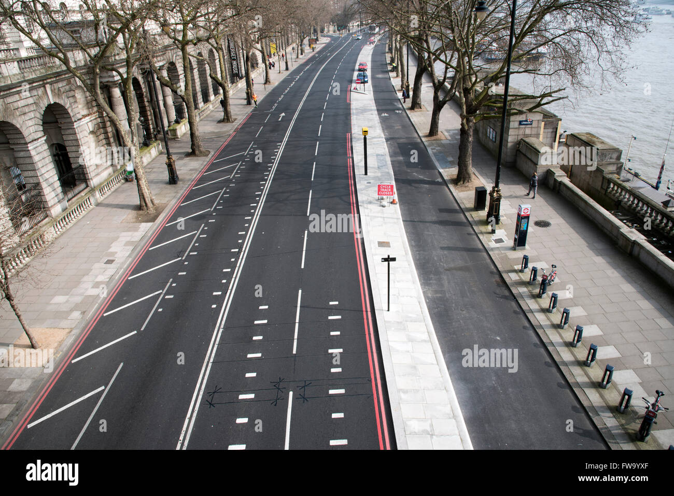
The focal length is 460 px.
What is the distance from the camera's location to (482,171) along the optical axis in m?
29.8

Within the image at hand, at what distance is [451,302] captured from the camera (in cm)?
1781

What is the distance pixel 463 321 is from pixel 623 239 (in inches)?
352

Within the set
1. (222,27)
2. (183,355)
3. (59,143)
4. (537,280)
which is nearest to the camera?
(183,355)

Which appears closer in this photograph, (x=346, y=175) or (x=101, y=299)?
(x=101, y=299)

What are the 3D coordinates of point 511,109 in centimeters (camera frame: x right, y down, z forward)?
(934, -744, 2466)

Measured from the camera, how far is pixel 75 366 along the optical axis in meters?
15.6

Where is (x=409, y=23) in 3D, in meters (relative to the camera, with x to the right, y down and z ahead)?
(5.01, -15.59, 31.91)

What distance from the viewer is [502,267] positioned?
19.7 m

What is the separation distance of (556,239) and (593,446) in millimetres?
11507

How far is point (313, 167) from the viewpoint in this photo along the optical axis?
3272 cm

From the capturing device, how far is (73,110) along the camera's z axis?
28.0 m

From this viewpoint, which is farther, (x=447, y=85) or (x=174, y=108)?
(x=447, y=85)

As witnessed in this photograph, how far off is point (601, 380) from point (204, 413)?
11763 mm

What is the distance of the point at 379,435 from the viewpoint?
492 inches

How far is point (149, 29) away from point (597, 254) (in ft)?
139

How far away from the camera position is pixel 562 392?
44.7ft

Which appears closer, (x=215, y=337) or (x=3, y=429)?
(x=3, y=429)

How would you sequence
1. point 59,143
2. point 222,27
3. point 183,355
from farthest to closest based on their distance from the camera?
point 222,27
point 59,143
point 183,355

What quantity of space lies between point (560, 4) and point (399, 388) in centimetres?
1942

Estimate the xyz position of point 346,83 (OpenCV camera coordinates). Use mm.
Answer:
(1287, -23316, 65312)

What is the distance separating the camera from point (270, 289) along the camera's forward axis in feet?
61.9

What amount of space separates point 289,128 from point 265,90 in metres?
23.5
